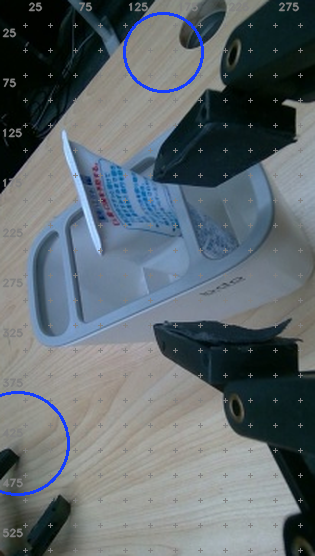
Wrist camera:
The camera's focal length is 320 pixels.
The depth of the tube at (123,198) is 13.8 centimeters.
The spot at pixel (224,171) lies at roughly 9.1 centimeters from the camera.
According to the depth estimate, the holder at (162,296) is 13.9 centimeters from the camera.
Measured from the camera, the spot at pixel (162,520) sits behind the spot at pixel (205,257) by 11.1 centimeters.
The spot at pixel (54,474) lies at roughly 31.8 centimeters from the camera.
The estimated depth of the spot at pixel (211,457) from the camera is 22.8 centimeters.
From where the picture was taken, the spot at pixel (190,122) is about 7.7 centimeters away.
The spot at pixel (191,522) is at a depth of 22.9 centimeters.
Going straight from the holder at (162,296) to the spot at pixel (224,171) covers 6.4 centimeters.
